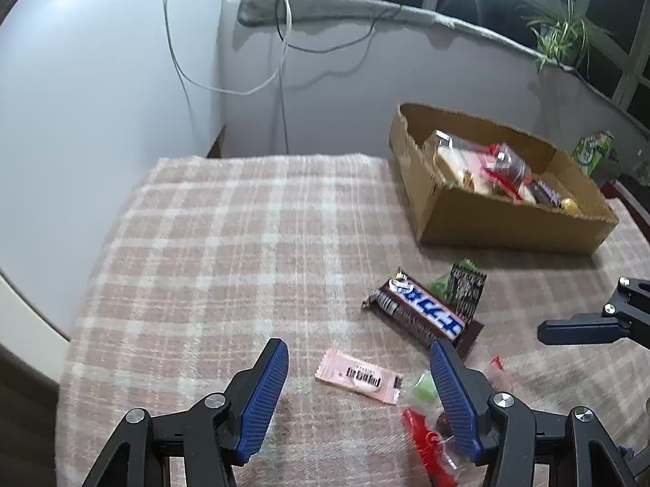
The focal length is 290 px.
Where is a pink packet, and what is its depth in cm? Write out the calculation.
Position in the image: (360, 376)
Endpoints: (319, 362), (400, 390)
Apparent span = sqrt((400 - 319)**2 + (390 - 362)**2) = 86 px
Physical span ~ 5.0 cm
Depth = focal length * physical span / apparent span = 290 * 5.0 / 86 = 16.9 cm
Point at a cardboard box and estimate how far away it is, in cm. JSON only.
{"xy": [501, 227], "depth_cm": 22.3}
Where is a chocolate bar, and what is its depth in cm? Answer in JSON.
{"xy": [424, 310], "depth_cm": 17.9}
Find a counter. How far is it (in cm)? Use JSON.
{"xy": [251, 247], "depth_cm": 21.3}
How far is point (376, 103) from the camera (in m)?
0.63
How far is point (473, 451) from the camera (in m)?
0.07
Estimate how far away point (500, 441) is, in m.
0.06
